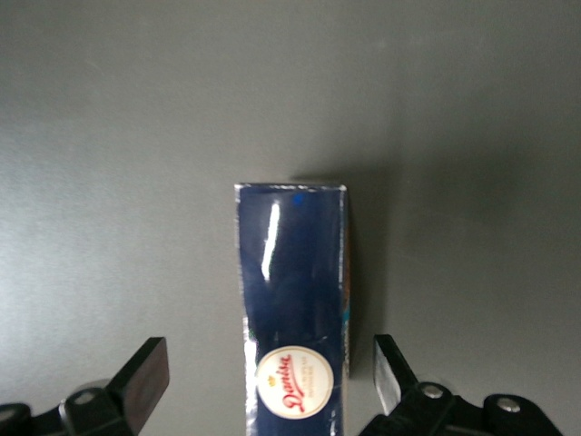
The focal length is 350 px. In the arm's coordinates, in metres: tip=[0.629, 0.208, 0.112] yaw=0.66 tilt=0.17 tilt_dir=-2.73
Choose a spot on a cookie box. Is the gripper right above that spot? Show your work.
Cookie box: pixel (292, 310)
Spot straight below the gripper: (271, 326)
Gap right in the image ≈ 0.011 m
Gap up in the image ≈ 0.009 m
Image right, in the arm's axes = (cos(yaw), sin(yaw)) = (cos(0.66), sin(0.66)) = (0.790, 0.613)
Image up, in the arm's axes = (-sin(yaw), cos(yaw)) = (-0.613, 0.790)
Move = gap right · image right + gap up · image up = 0.011 · (0.790, 0.613) + 0.009 · (-0.613, 0.790) = (0.003, 0.014) m
New position = tip + move = (0.629, 0.208) + (0.003, 0.014) = (0.632, 0.222) m
Distance to move = √(0.003² + 0.014²) = 0.014 m
Lined up (within 0.02 m)? 0.014 < 0.02, so yes
